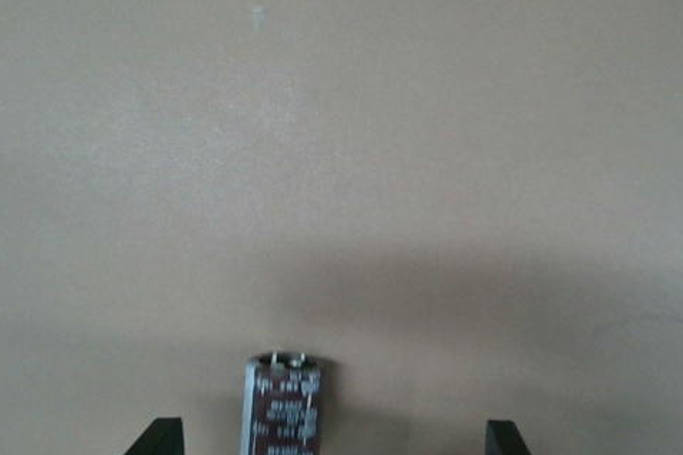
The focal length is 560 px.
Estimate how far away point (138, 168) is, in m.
0.219
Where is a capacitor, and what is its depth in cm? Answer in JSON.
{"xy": [283, 392], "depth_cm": 19.5}
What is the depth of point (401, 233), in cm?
21.8
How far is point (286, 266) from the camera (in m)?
0.219
